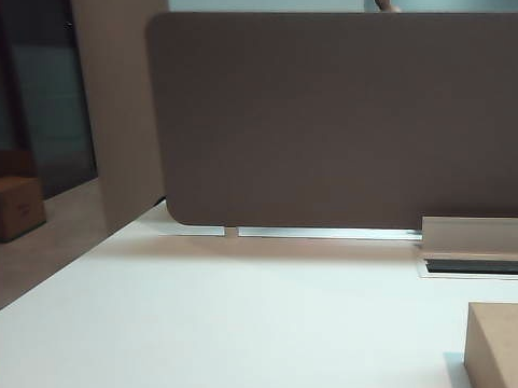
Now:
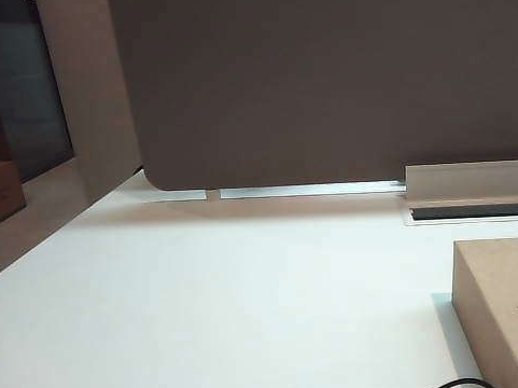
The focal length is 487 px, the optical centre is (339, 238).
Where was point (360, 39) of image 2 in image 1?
[385, 93]
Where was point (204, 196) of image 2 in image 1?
[222, 232]
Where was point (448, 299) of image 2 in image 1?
[460, 359]
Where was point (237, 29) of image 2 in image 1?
[268, 77]
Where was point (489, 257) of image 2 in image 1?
[504, 322]
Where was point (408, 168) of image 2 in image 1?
[425, 219]
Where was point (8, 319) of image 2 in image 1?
[22, 348]
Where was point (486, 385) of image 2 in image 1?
out of view
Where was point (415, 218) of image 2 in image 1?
[429, 269]
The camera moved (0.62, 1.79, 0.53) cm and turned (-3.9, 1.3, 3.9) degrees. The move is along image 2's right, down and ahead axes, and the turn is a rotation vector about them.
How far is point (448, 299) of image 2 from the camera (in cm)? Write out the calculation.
Match in image 1: (460, 359)
Lens distortion: small
With the camera's turn undone = (460, 359) rotated by (3.9, -1.3, -3.9) degrees = (453, 316)
Shift in y = 316 − 299 = 17 px
Pixels from centre = 316 − 238 = 78 px
Depth = (focal length × move down − pixels from centre × move ahead) ÷ shift = (487 × 1.79 − 78 × 0.53) ÷ 17 = (871.73 − 41.34) ÷ 17 = 830.39 ÷ 17 = 48.8 cm
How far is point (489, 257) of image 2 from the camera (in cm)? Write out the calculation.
Match in image 1: (504, 322)
Lens distortion: small
With the camera's turn undone = (504, 322) rotated by (3.9, -1.3, -3.9) degrees = (495, 277)
Shift in y = 277 − 257 = 20 px
Pixels from centre = 277 − 238 = 39 px
Depth = (focal length × move down − pixels from centre × move ahead) ÷ shift = (487 × 1.79 − 39 × 0.53) ÷ 20 = (871.73 − 20.67) ÷ 20 = 851.06 ÷ 20 = 42.6 cm
